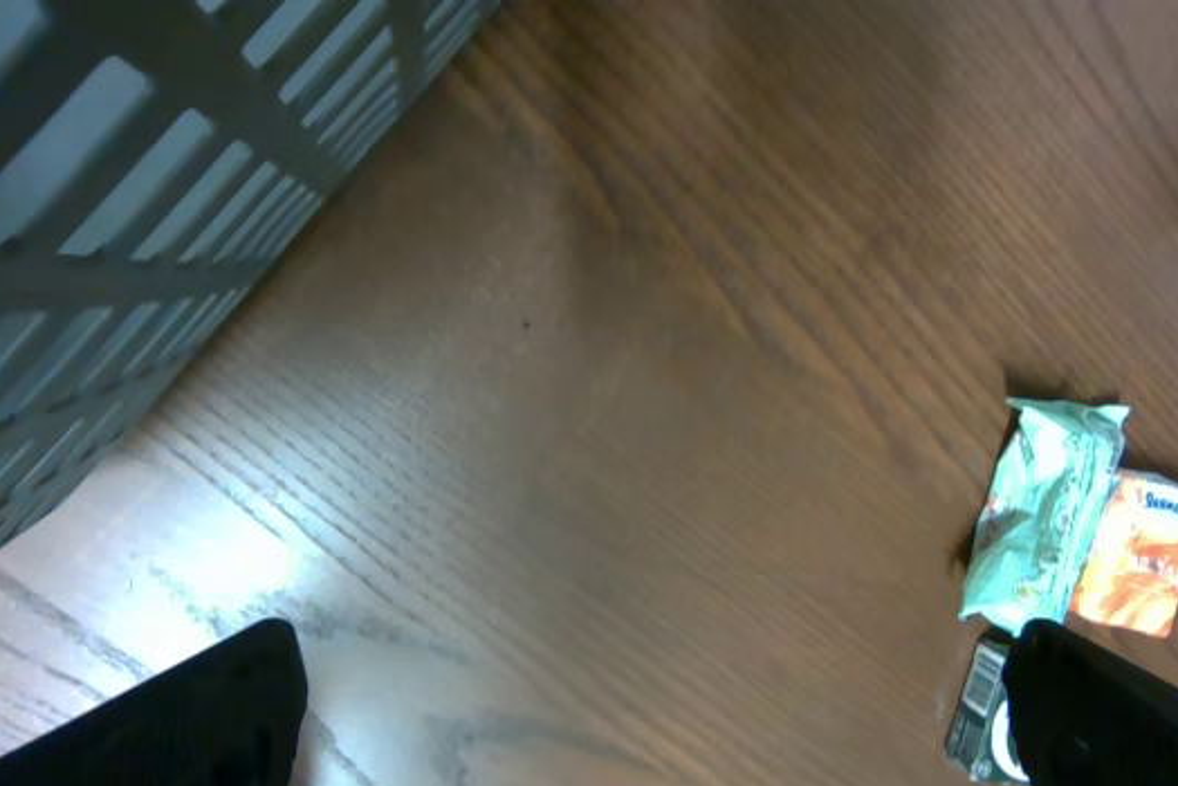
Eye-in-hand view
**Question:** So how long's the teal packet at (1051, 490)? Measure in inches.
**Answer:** Best guess, 4.3 inches.

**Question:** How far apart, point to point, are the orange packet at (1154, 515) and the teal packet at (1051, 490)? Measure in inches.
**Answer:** Looks like 2.5 inches.

